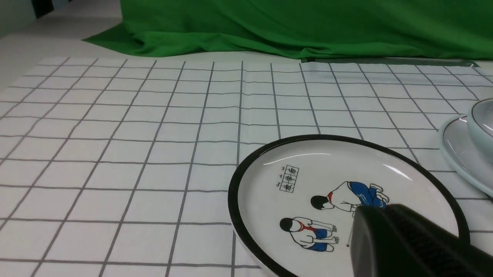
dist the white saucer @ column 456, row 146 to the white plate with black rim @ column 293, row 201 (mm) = 194
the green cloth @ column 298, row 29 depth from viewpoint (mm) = 605
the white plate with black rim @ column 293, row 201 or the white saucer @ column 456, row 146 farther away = white saucer
